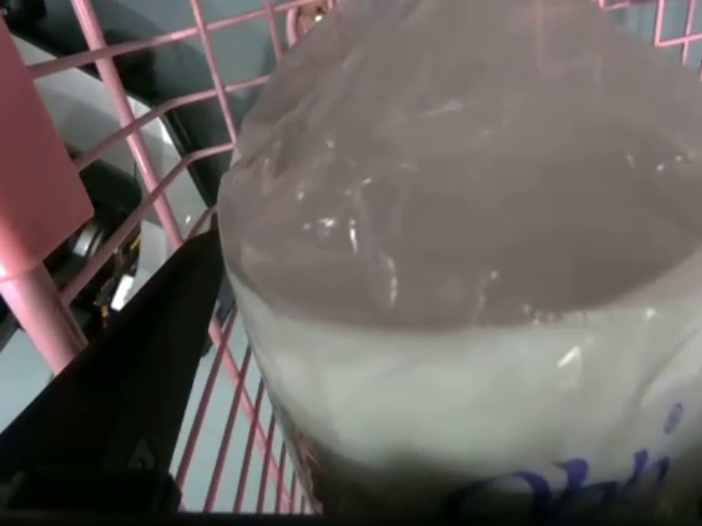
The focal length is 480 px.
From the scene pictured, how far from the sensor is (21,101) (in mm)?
103

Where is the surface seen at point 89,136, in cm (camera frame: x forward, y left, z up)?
(59.2, 31.2, 15.1)

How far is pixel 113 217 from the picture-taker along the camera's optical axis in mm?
659

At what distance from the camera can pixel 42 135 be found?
107 millimetres

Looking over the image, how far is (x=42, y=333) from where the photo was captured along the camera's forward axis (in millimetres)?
102

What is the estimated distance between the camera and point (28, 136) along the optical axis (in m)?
0.10

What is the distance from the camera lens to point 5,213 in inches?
3.73

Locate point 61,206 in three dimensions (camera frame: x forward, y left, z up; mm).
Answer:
(109, 64, 12)

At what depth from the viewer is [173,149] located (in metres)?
0.59

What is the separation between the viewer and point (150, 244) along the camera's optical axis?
2.061ft

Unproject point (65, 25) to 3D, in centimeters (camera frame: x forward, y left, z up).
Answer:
(62.9, 36.0, 30.0)

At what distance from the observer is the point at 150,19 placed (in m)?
0.76
